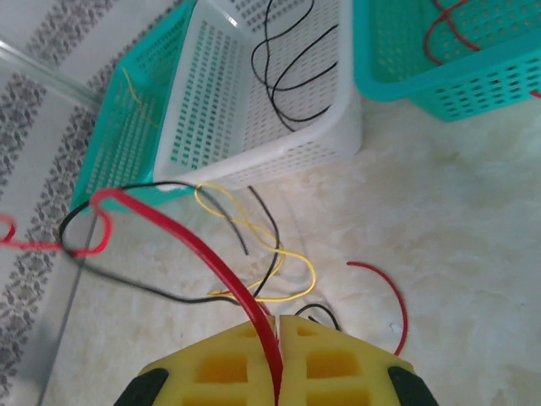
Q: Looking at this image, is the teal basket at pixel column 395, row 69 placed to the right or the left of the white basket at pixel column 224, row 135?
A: right
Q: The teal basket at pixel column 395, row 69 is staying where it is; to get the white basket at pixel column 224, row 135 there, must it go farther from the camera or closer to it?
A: closer
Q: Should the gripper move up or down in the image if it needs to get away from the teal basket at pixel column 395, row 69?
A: down
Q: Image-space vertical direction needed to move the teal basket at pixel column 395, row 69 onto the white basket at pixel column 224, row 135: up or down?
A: down
